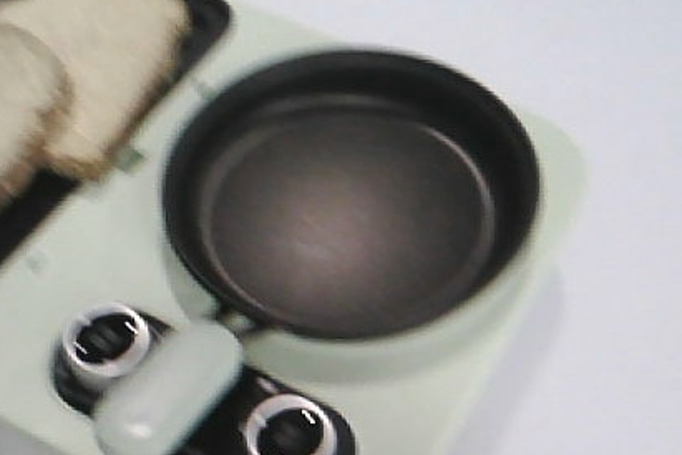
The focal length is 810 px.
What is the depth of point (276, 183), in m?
0.380
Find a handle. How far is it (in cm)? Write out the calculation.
Location: (153, 409)
Endpoints: (140, 365), (196, 421)
Apparent size = sqrt((196 - 140)^2 + (421 - 365)^2) = 79 px
Actual size: about 2.9 cm
Distance = focal length * actual size / apparent size = 810 * 2.9 / 79 = 29.7 cm
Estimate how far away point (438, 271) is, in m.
0.354
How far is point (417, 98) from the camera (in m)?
0.392
